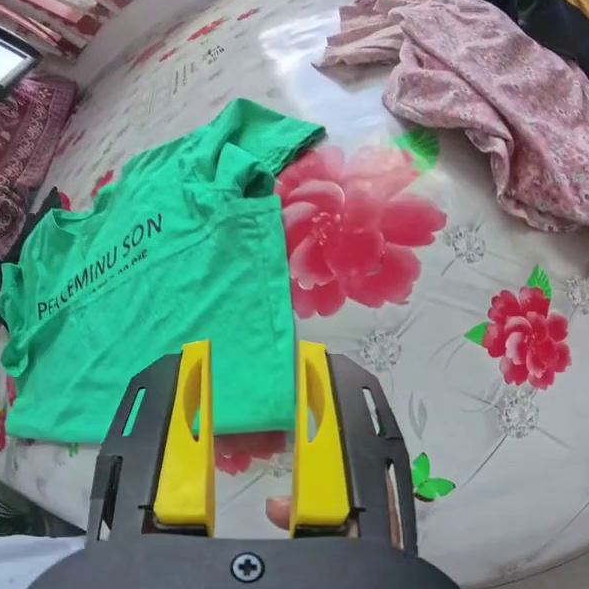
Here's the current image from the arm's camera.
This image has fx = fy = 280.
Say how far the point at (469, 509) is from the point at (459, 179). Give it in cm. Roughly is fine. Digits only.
26
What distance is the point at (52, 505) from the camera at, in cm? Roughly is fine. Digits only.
26
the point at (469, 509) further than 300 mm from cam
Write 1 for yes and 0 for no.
0
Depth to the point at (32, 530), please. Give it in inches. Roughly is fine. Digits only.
22
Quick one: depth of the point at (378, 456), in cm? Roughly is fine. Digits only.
7
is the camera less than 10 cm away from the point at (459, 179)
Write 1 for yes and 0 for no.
0
